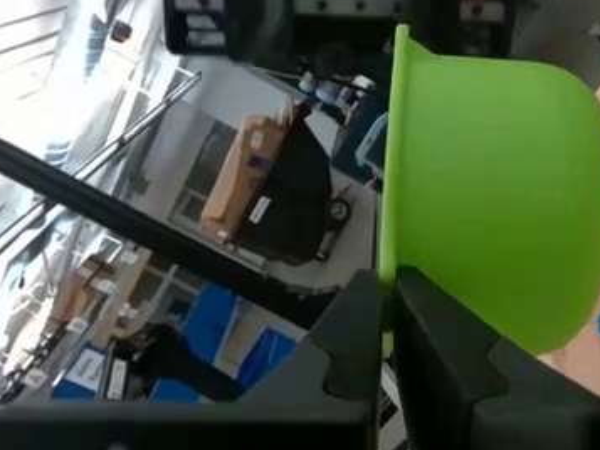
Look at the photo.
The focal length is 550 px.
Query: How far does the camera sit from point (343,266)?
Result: 182.1 in
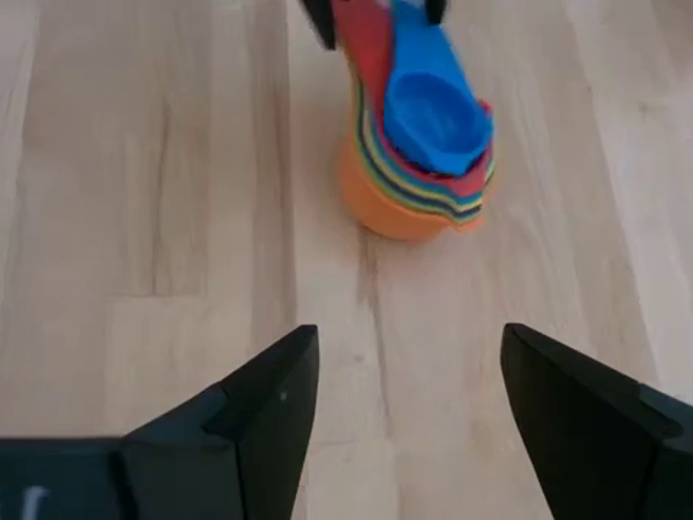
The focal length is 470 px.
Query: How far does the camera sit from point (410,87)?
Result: 8.9 in
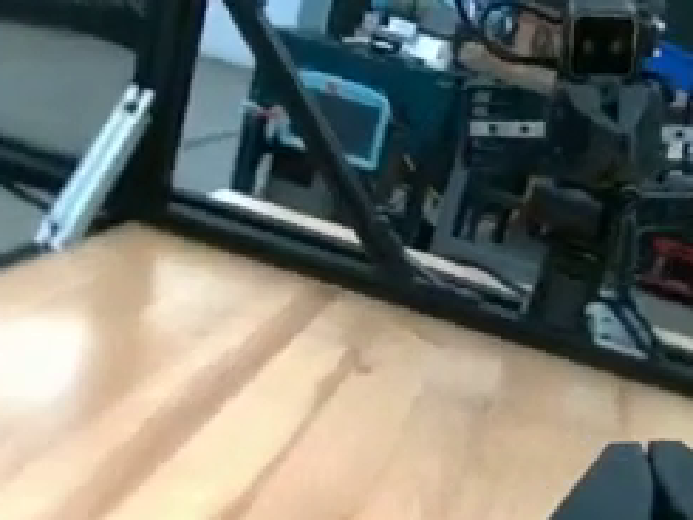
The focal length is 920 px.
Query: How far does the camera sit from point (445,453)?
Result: 20.7 in
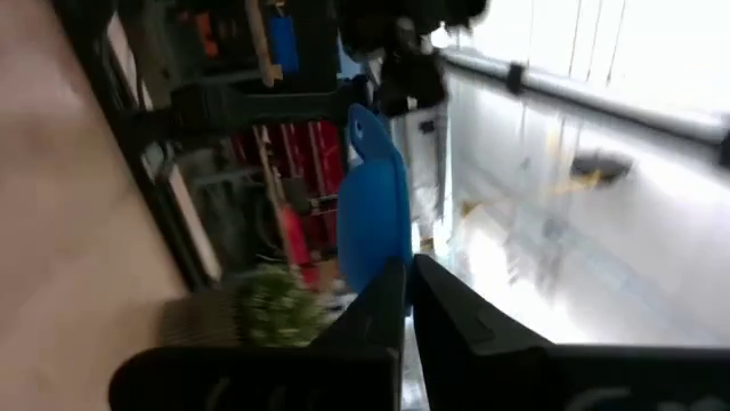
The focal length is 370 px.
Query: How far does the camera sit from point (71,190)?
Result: 15.7 in
